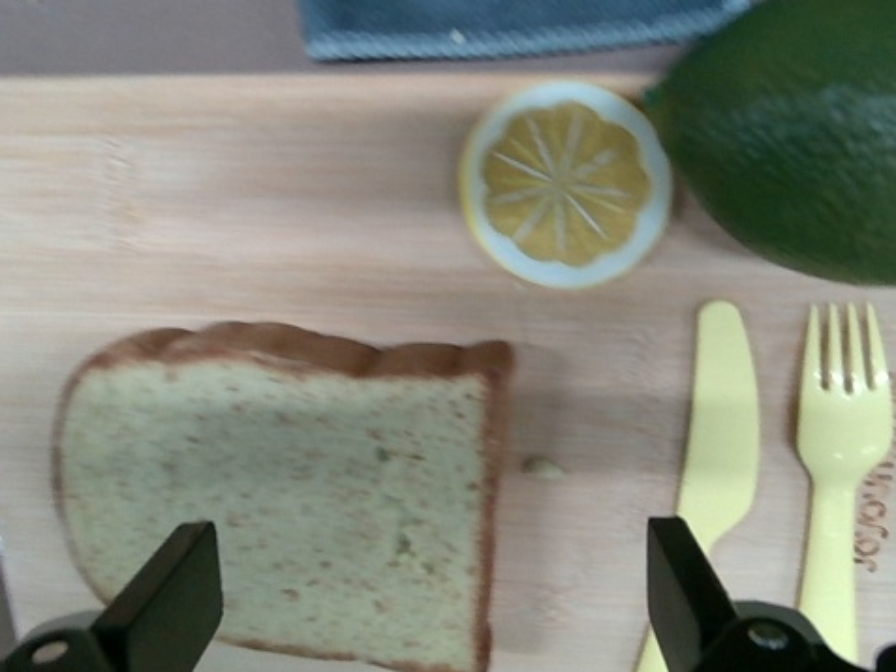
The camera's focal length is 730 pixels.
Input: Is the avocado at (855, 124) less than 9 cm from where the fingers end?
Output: no
